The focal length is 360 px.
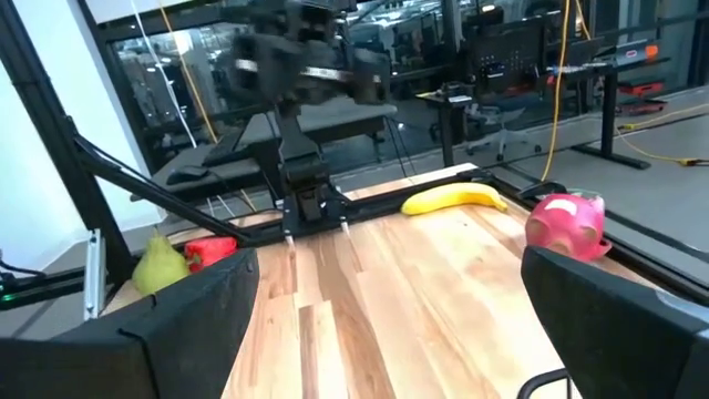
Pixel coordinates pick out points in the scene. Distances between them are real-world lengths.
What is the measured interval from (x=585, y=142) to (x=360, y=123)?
3.130 metres

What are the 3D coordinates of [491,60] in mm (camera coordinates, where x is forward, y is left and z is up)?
(2238, -803, 873)

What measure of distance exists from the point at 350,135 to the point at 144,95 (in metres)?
3.018

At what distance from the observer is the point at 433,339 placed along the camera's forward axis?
388 millimetres

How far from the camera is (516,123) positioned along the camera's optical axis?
143.59 inches

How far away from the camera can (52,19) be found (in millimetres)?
2689

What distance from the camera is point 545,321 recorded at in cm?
9.5

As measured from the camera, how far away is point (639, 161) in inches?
107.94

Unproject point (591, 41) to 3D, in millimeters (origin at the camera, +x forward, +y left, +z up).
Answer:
(2420, -1550, 1077)

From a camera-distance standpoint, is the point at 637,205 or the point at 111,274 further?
the point at 637,205

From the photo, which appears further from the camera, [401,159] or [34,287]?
[401,159]

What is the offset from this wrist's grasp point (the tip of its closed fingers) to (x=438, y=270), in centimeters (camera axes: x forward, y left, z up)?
(39.4, -9.5, -8.0)

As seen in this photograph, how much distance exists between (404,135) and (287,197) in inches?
119.37

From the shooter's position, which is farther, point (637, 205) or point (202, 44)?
point (202, 44)

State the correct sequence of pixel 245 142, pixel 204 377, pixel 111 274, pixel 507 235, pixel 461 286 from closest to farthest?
pixel 204 377
pixel 461 286
pixel 507 235
pixel 111 274
pixel 245 142

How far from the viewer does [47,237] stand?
9.121ft

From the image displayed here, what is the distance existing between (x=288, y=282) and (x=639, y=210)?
2.410 meters

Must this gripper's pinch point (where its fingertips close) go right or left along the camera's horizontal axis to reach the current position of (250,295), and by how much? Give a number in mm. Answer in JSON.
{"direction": "left", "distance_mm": 42}

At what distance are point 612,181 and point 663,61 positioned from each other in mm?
918

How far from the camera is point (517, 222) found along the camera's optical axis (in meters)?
0.585

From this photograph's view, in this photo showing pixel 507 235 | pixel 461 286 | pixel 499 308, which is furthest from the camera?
pixel 507 235

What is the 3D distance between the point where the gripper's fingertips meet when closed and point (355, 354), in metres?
0.318

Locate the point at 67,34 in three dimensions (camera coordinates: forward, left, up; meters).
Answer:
(2.774, 2.307, 1.287)

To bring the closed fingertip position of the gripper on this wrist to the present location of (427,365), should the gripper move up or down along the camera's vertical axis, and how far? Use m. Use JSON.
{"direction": "down", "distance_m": 0.147}

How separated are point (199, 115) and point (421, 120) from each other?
84.37 inches

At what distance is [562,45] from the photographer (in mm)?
2294

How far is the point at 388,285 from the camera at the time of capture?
0.494 m
